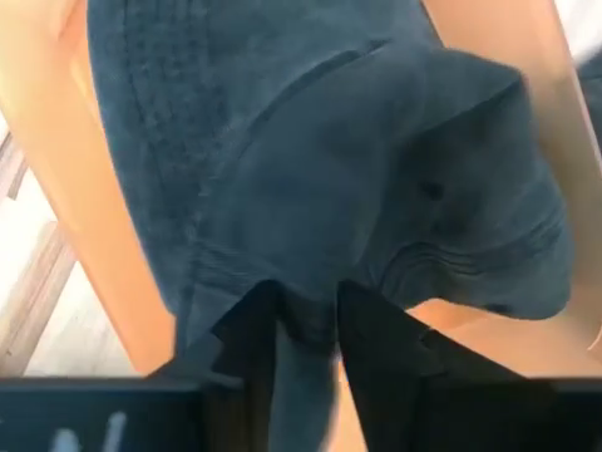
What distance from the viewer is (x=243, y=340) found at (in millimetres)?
71

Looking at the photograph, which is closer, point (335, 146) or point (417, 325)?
point (417, 325)

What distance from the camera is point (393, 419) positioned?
7.1 cm

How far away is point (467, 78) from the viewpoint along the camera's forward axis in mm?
116

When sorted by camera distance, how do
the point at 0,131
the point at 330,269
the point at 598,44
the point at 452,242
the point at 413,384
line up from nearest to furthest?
the point at 413,384
the point at 330,269
the point at 452,242
the point at 0,131
the point at 598,44

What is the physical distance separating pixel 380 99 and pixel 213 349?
7.6 cm

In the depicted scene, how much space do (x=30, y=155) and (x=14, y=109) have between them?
0.023 meters

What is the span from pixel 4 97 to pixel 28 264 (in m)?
0.086

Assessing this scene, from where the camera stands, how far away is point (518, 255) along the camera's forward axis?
130 millimetres

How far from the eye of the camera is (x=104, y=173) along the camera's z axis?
0.202m

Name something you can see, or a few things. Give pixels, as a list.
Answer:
- bin (73, 188)

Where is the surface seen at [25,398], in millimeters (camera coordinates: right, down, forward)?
(-24, 15, 33)

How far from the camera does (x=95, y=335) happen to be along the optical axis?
0.704 ft

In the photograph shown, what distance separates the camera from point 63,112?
19.6 cm

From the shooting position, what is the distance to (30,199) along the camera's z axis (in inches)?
7.90

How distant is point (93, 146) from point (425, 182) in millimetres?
165

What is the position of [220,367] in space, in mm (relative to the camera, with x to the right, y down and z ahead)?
(-12, 22, 61)

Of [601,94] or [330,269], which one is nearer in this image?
[330,269]
